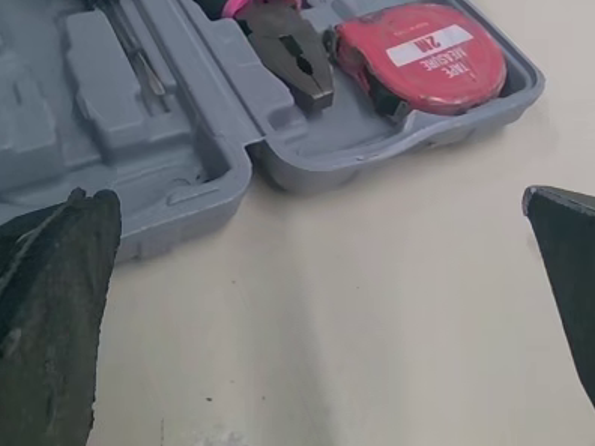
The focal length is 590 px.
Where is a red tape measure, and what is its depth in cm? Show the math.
Position in the image: (424, 57)
Endpoints: (338, 64), (504, 55)
Span in the image = sqrt((504 - 338)^2 + (64 - 55)^2) = 166 px
Physical span ≈ 6.8 cm
Depth = focal length * physical span / span in the image = 590 * 6.8 / 166 = 24.2 cm
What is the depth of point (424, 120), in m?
0.22
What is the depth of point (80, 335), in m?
0.08
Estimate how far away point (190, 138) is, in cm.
20.7
